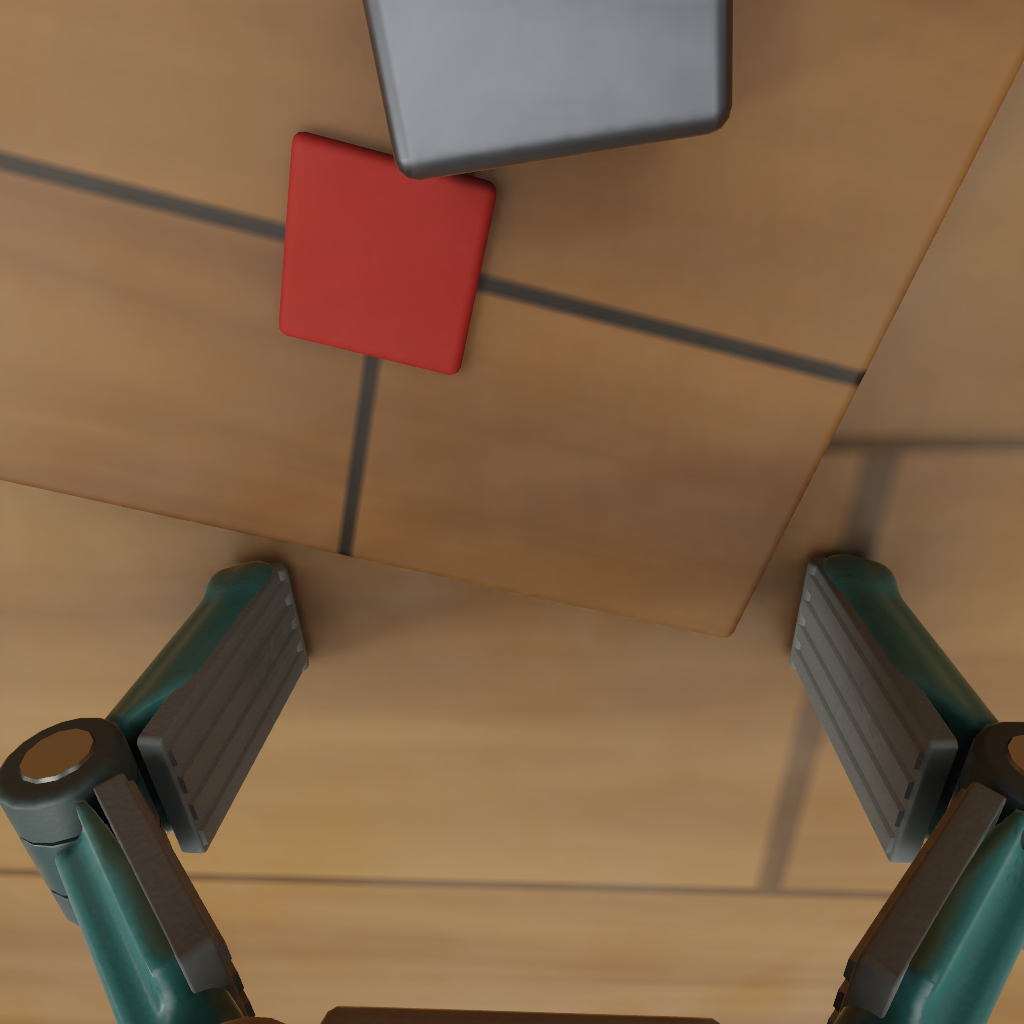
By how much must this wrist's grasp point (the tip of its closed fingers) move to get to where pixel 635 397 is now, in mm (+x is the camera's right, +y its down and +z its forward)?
(13, -36, -32)

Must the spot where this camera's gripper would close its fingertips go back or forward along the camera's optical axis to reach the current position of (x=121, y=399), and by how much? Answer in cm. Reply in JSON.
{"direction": "back", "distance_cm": 2.9}

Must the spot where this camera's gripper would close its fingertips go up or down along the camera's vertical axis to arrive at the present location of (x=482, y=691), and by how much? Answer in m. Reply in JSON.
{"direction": "down", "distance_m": 0.019}

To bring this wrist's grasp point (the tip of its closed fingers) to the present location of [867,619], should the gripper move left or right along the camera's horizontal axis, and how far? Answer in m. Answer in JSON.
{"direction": "right", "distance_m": 0.050}

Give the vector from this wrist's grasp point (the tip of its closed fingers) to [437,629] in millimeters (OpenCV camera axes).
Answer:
(-20, 4, 3)

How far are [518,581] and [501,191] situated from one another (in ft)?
0.200

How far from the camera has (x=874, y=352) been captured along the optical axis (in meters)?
0.099

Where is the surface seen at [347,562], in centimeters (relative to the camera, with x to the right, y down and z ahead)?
(-3.1, 0.9, 13.1)

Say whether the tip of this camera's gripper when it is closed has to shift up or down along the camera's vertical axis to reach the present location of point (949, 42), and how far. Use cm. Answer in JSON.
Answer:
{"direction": "up", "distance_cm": 7.3}

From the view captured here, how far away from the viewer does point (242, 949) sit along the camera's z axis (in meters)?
0.197

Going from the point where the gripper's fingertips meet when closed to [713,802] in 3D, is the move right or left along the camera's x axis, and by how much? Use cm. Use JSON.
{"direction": "right", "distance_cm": 4.0}

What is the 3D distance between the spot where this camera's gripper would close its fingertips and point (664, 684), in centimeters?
3.2

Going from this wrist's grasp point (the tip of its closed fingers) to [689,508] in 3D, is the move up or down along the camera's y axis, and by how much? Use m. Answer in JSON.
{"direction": "up", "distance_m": 0.019}

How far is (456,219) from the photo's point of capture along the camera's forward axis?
0.292 feet

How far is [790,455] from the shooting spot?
10.6 centimetres

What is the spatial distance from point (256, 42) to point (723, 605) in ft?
0.344

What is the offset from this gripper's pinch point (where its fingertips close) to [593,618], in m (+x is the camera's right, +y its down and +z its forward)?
(0.010, 0.002, 0.000)

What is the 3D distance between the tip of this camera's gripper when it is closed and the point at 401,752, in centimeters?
5.1

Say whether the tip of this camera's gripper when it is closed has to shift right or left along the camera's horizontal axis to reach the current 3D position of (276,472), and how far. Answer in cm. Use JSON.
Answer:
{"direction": "left", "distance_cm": 4.3}

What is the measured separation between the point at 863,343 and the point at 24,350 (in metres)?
0.121
